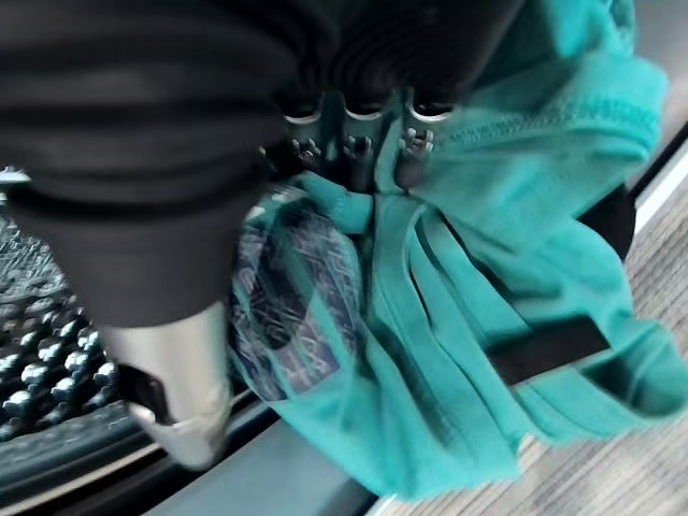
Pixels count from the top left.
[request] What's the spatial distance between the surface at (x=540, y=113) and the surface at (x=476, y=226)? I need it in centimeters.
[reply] 3.2 centimeters
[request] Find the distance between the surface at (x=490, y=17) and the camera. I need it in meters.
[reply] 0.079 meters
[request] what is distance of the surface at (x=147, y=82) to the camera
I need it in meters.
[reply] 0.044 meters
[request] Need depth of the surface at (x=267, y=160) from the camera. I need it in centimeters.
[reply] 10.1 centimeters
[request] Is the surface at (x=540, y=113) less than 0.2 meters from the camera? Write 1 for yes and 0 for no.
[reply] 1
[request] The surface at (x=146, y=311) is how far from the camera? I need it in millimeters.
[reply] 65 millimeters
